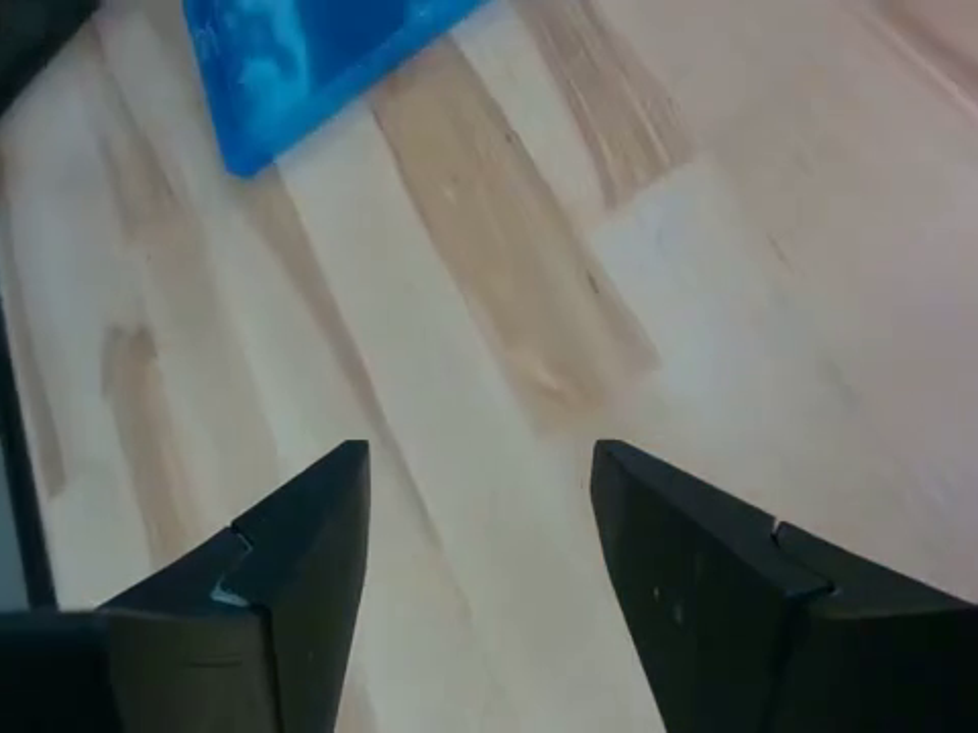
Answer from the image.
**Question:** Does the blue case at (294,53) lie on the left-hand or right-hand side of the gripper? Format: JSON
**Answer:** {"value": "left"}

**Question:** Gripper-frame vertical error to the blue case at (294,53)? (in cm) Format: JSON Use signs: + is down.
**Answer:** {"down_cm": -8.2}

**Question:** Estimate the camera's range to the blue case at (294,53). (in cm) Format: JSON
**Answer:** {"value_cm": 27.7}

